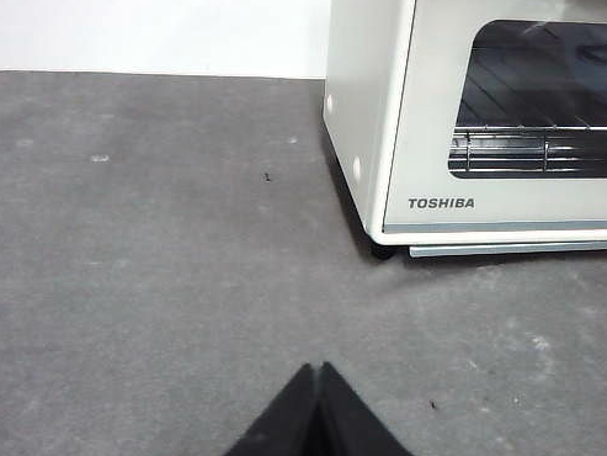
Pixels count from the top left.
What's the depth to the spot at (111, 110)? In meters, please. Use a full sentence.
The spot at (111, 110) has a depth from the camera of 0.580 metres.
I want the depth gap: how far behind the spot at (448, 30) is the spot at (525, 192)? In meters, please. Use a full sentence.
The depth gap between the spot at (448, 30) and the farther spot at (525, 192) is 0.059 metres.
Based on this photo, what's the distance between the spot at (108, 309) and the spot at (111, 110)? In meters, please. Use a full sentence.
From the spot at (108, 309) to the spot at (111, 110) it is 0.322 metres.
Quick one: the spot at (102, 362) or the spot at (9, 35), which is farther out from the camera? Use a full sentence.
Of the pair the spot at (9, 35) and the spot at (102, 362), the one farther out is the spot at (9, 35).
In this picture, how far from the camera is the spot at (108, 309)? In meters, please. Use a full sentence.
Along the camera's viewing axis, the spot at (108, 309) is 0.318 metres out.
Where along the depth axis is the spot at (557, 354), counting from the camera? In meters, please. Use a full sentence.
From the viewpoint of this photo, the spot at (557, 354) is 0.303 metres away.
